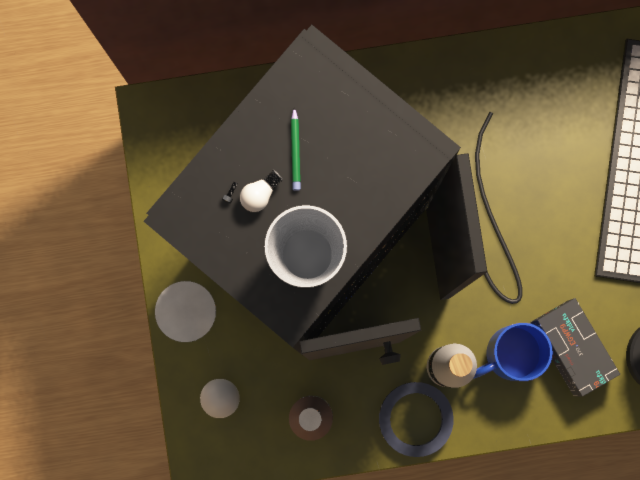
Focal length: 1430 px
Q: depth from camera for the spot at (46, 89)
A rough figure will do. Write numbers in words.
A: Two hundred eighty-three centimetres
Q: What distance separates the ball at (219, 398) from the spot at (285, 218)? A rough figure will do. Write numbers in words.
A: Sixty centimetres
Q: Taking the pen at (295, 151) as the closer one, how much farther is the ball at (219, 398)? A rough figure will do. Write numbers in words.
A: Forty-five centimetres
Q: How far would I have to move to get from the pen at (295, 151) to the spot at (366, 338) in a straight line? A rough figure will do. Write numbers in words.
A: Twenty-two centimetres
